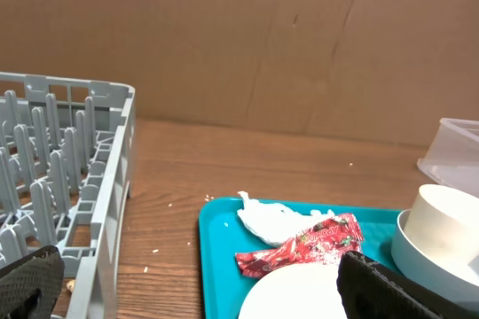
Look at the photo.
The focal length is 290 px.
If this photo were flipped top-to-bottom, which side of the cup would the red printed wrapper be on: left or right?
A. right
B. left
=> B.
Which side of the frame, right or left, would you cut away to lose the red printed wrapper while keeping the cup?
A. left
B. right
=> A.
